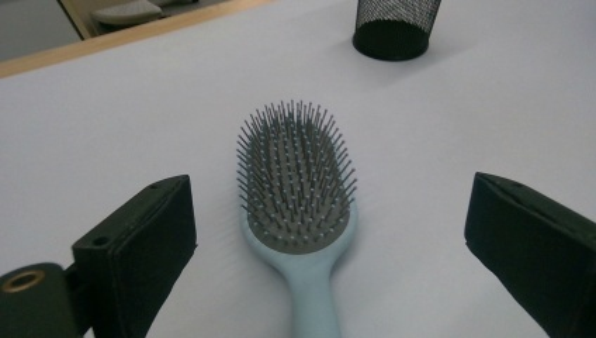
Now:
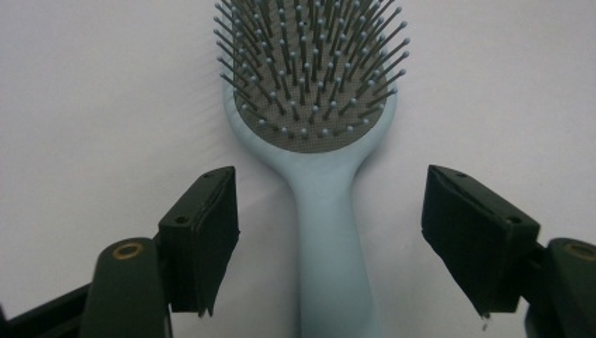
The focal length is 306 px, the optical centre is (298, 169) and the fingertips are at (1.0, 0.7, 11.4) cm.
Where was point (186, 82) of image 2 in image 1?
[214, 210]
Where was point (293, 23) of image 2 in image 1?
[285, 172]
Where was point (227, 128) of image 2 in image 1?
[241, 240]
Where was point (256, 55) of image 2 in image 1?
[262, 191]
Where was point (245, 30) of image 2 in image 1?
[256, 177]
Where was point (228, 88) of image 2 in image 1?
[244, 212]
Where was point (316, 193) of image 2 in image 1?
[305, 283]
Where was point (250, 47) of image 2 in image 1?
[259, 187]
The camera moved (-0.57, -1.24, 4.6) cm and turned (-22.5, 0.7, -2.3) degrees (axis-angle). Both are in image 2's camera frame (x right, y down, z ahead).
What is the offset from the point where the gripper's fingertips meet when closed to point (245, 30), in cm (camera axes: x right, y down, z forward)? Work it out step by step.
In image 1: (256, 177)
Lens distortion: small, but the parallax is too slight for a reliable depth
Depth by eye ≈ 10.5 cm
Right of the camera = (x − centre x) × depth / focal length = (245 − 298) × 10.5 / 306 = -1.8 cm
Down from the camera = (y − centre y) × depth / focal length = (30 − 169) × 10.5 / 306 = -4.8 cm
Offset = (right, down, depth) − fingertips = (-1.8, -4.8, 10.5) − (1.0, 0.7, 11.4) = (-2.8, -5.5, -0.9) cm
Between the fingers? no
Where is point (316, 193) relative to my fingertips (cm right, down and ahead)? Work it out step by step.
In image 1: (305, 283)
Lens distortion: small
With the camera's turn undone = (305, 283) rotated by (22.5, -0.7, 2.3) degrees = (299, 158)
Disparity in y = 158 − 193 = -35 px
Pixels from centre = 158 − 169 = -11 px
Depth = (focal length × move down − pixels from centre × move ahead) / disparity = (306 × (-1.24) − (-11) × 4.6) / (-35) = (-379.44 − (-50.6)) / (-35) = -328.84 / (-35) = 9.4 cm
Right of the camera = (x − centre x) × depth / focal length = (316 − 298) × 9.4 / 306 = 0.6 cm
Down from the camera = (y − centre y) × depth / focal length = (193 − 169) × 9.4 / 306 = 0.7 cm
Offset = (right, down, depth) − fingertips = (0.6, 0.7, 9.4) − (1.0, 0.7, 11.4) = (-0.4, 0.0, -2.0) cm
Between the fingers? yes
